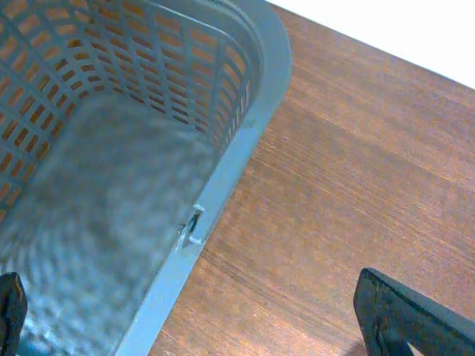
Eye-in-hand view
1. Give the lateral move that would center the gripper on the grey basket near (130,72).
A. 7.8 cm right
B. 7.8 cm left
B.
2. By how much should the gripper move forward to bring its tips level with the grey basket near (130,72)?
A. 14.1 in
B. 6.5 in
A.
